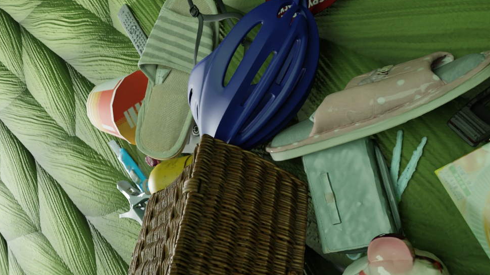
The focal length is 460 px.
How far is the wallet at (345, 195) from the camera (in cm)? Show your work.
Edge pixels: (341, 144), (365, 252)
Physical span parallel to the image plane ≈ 13.0 cm
Span in the image = √((365 - 341)² + (252 - 144)²) = 111 px
Depth = focal length · physical span / span in the image = 460 · 13.0 / 111 = 53.9 cm
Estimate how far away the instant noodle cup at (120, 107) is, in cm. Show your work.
Edge pixels: (134, 71), (134, 144)
Physical span parallel to the image plane ≈ 12.5 cm
Span in the image = 144 - 71 = 73 px
Depth = focal length · physical span / span in the image = 460 · 12.5 / 73 = 78.8 cm
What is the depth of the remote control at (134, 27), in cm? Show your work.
Edge pixels: (120, 8), (144, 48)
Physical span parallel to the image plane ≈ 8.8 cm
Span in the image = √((144 - 120)² + (48 - 8)²) = 47 px
Depth = focal length · physical span / span in the image = 460 · 8.8 / 47 = 86.1 cm
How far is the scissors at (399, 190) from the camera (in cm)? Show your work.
Edge pixels: (403, 133), (350, 259)
Physical span parallel to the image plane ≈ 16.0 cm
Span in the image = √((403 - 350)² + (259 - 133)²) = 137 px
Depth = focal length · physical span / span in the image = 460 · 16.0 / 137 = 53.7 cm
